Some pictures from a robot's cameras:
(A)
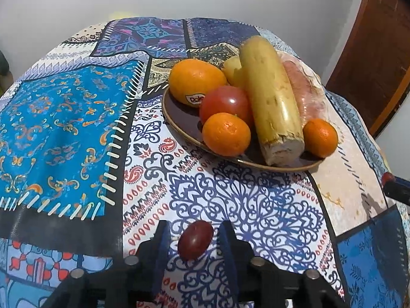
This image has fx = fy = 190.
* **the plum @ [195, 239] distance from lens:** 110 mm
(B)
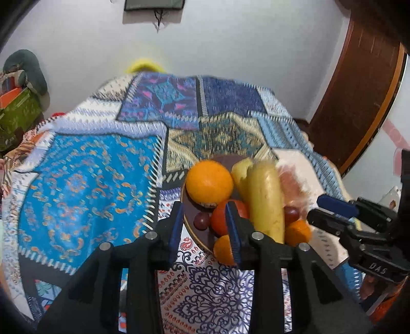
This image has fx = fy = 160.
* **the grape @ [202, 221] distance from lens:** 176 mm
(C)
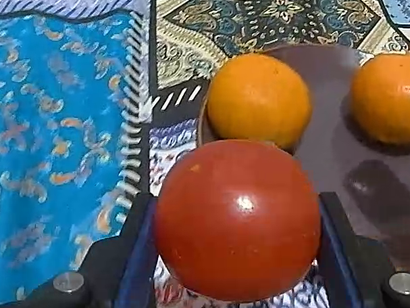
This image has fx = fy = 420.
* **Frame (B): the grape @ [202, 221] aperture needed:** 19 mm
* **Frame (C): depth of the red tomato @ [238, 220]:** 93 mm
